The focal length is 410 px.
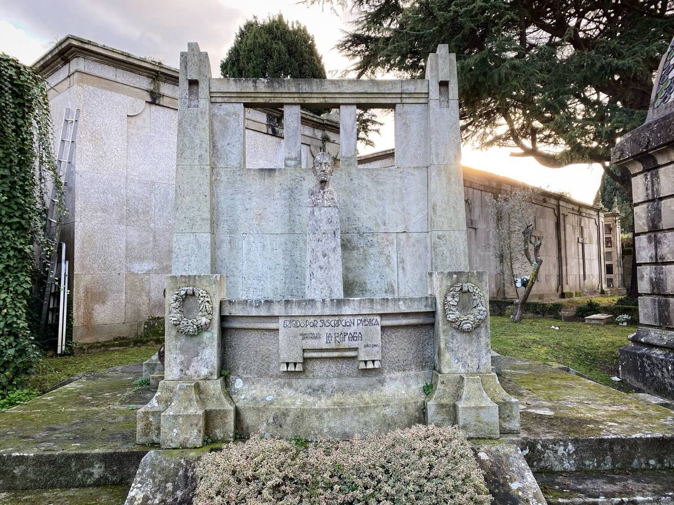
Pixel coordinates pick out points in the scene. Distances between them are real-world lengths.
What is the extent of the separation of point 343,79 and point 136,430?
4462 millimetres

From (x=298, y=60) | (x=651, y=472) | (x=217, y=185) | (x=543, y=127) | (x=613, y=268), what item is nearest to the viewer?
(x=651, y=472)

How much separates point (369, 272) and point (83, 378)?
4804 millimetres

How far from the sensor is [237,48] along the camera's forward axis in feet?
57.2

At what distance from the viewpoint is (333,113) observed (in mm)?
14773

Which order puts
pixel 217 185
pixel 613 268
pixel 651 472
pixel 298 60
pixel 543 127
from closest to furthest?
pixel 651 472
pixel 217 185
pixel 543 127
pixel 298 60
pixel 613 268

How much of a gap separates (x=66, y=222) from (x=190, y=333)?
24.5ft

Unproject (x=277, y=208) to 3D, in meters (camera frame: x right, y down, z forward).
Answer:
(-0.73, -0.54, 5.03)

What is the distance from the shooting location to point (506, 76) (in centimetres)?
1130

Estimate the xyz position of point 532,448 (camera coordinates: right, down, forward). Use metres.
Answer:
(1.73, 1.74, 3.62)

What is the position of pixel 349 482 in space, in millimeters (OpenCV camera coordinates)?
(87, 1622, 2875)

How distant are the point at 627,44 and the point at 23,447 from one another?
48.9 feet

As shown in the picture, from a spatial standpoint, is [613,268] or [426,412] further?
[613,268]

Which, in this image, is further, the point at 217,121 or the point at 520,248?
the point at 520,248

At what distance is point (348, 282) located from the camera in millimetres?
5059

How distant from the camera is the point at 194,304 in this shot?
151 inches

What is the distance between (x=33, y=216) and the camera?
21.0ft

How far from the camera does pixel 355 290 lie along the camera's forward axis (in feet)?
16.6

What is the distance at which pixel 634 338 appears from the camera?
6.58 metres

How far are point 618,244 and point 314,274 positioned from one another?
31497 millimetres

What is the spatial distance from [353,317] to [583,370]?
599 centimetres

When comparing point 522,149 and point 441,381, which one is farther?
point 522,149

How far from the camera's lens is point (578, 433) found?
12.3 ft
